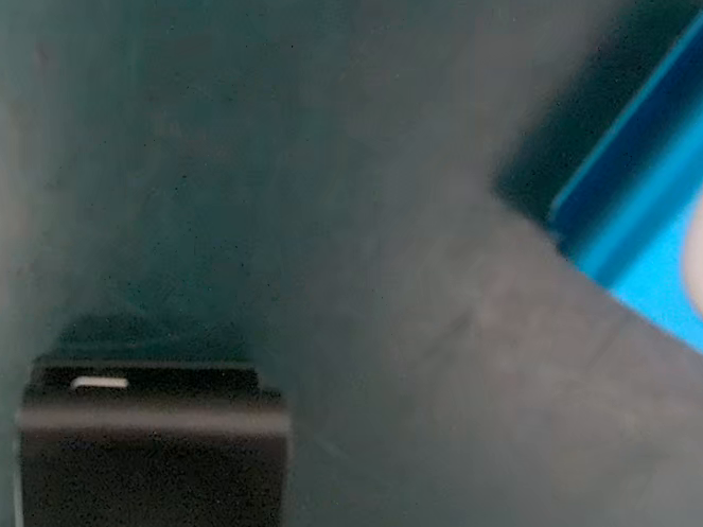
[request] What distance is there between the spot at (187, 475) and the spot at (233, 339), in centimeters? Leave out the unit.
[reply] 1.5
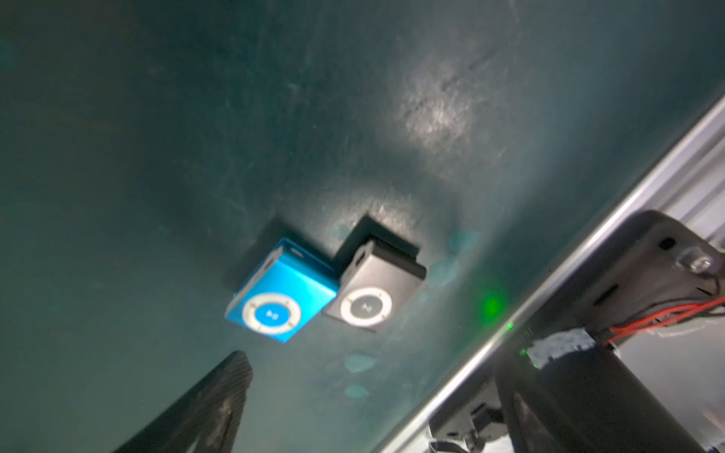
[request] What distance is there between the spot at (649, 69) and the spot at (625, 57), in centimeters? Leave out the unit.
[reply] 1.2
